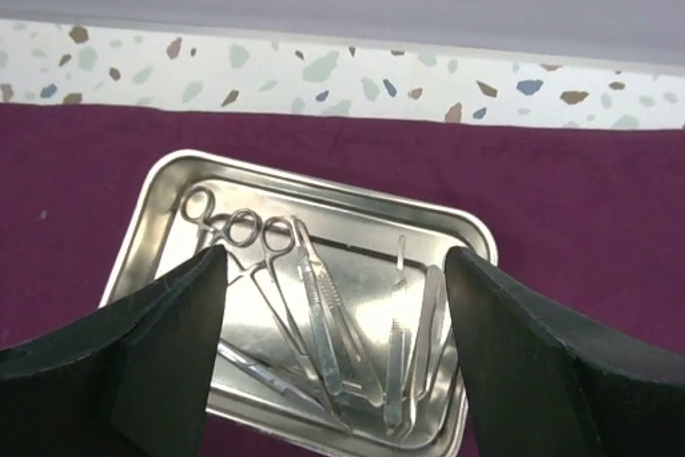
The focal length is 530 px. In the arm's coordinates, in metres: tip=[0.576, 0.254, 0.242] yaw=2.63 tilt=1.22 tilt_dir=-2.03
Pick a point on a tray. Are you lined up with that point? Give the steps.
Tray: pixel (354, 225)
Spot straight below the gripper: (386, 330)
Error right in the image ~ -0.021 m
Error up in the image ~ 0.073 m
Image right, in the arm's axes = (cos(yaw), sin(yaw)) = (cos(2.63), sin(2.63)) = (-0.872, 0.490)
Image up, in the arm's axes = (-sin(yaw), cos(yaw)) = (-0.490, -0.872)
Move = error right * image right + error up * image up = -0.021 * (-0.872, 0.490) + 0.073 * (-0.490, -0.872) = (-0.017, -0.074) m
Goal = tip + move = (0.576, 0.254) + (-0.017, -0.074) = (0.559, 0.180) m
Length of the move = sqrt((-0.017)**2 + (-0.074)**2) = 0.076 m
Lined up (within 0.02 m)? 0.076 >= 0.02, so no
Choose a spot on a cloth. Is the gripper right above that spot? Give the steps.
Cloth: pixel (630, 227)
Spot straight below the gripper: (386, 330)
Error right in the image ~ 0.165 m
Error up in the image ~ 0.064 m
Image right, in the arm's axes = (cos(yaw), sin(yaw)) = (cos(2.63), sin(2.63)) = (-0.872, 0.490)
Image up, in the arm's axes = (-sin(yaw), cos(yaw)) = (-0.490, -0.872)
Move = error right * image right + error up * image up = 0.165 * (-0.872, 0.490) + 0.064 * (-0.490, -0.872) = (-0.175, 0.025) m
Goal = tip + move = (0.576, 0.254) + (-0.175, 0.025) = (0.401, 0.279) m
Length of the move = sqrt((-0.175)**2 + 0.025**2) = 0.177 m
Lined up (within 0.02 m)? 0.177 >= 0.02, so no
